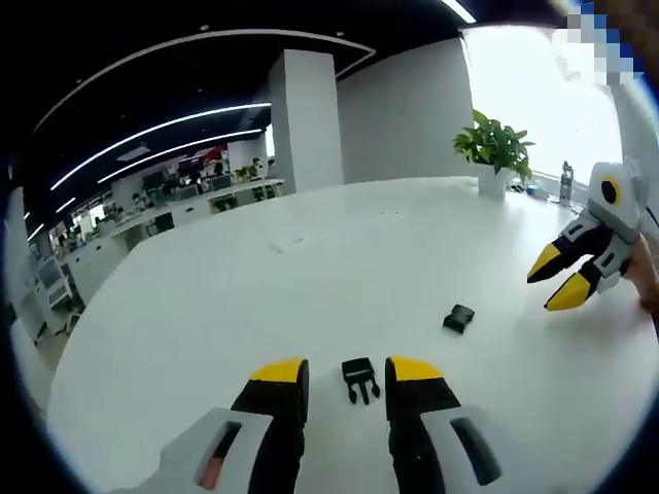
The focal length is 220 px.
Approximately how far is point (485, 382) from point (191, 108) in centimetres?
469.1

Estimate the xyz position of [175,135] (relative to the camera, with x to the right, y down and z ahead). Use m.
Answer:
(-3.366, -2.562, 2.991)

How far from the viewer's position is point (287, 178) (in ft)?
7.855

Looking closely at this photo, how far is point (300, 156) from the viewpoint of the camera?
223.9cm

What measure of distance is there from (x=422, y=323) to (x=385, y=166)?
9.227ft

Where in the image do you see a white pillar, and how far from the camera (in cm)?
[304,118], 209.9 cm

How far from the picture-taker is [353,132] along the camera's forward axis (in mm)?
2799

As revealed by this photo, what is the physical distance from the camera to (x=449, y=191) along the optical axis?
2.366 feet

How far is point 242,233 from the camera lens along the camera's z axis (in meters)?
0.440

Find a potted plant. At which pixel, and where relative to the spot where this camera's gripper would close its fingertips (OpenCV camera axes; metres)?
(494,145), offset (0.616, -0.507, 0.499)

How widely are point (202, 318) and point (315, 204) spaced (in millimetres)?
487

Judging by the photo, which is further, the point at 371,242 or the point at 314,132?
the point at 314,132

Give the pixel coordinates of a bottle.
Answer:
[565, 183]

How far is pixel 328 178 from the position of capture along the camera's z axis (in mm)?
2524

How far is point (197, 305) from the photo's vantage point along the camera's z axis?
209mm

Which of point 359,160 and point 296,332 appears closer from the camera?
point 296,332

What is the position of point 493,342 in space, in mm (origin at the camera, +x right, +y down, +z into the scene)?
(121, 64, 134)

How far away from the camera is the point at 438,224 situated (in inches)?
15.26

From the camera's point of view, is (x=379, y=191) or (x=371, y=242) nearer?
(x=371, y=242)

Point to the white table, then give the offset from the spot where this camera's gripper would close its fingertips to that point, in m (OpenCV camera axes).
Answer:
[309,269], offset (-0.035, -0.040, 0.146)

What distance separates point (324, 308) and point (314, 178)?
8.047ft
